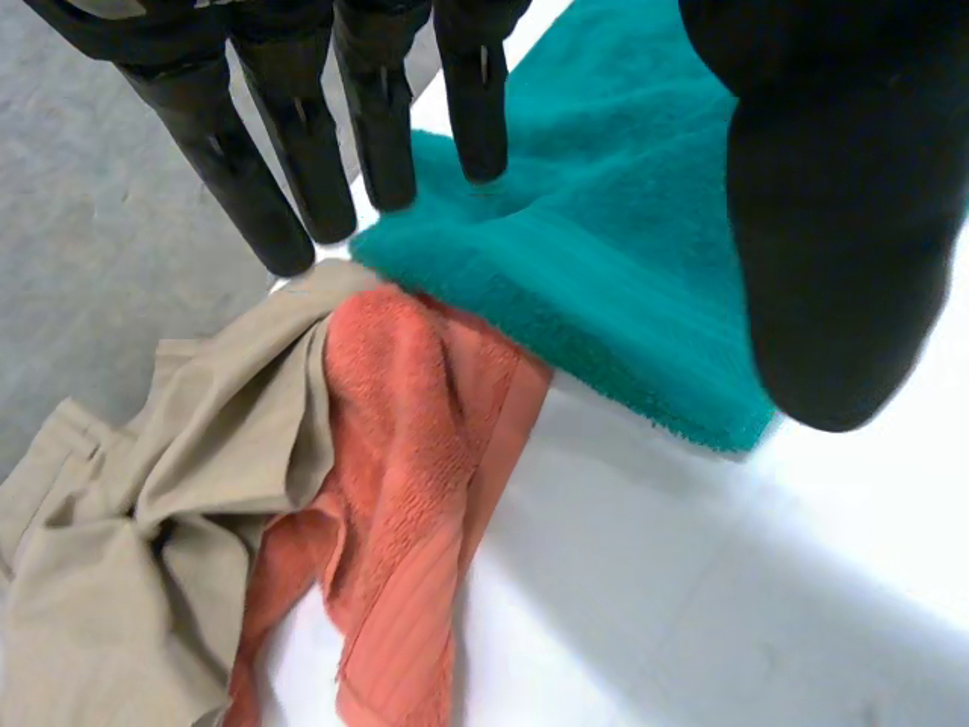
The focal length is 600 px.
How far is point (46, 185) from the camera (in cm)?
49.4
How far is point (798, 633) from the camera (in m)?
0.180
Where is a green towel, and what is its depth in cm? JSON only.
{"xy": [594, 253], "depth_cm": 29.1}
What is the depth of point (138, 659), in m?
0.237
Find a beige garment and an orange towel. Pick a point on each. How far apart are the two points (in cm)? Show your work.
Beige garment: pixel (132, 523), depth ≈ 28.2 cm
Orange towel: pixel (435, 400), depth ≈ 26.2 cm
Difference in the image plane ≈ 15.9 cm
Depth difference = 28.2 - 26.2 = 2.0 cm
Total distance = √(difference in the image plane² + depth difference²) = √(15.9² + 2.0²) = 16.0 cm
